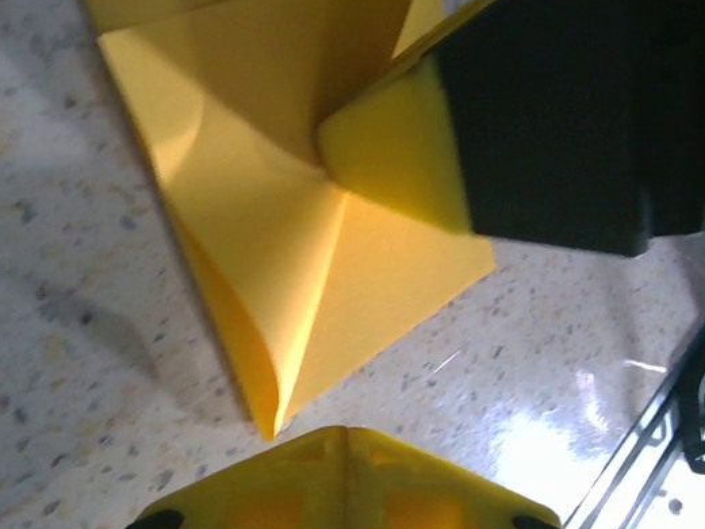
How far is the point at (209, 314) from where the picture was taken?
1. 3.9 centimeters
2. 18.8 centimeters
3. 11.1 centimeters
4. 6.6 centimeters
3
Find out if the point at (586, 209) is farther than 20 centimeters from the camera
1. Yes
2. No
2
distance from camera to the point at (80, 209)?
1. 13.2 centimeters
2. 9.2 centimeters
2
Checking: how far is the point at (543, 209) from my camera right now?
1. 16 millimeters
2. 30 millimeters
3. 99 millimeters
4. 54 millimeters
3
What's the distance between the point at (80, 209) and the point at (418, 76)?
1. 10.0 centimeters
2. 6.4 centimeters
2
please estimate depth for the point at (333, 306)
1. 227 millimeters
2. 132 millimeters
2
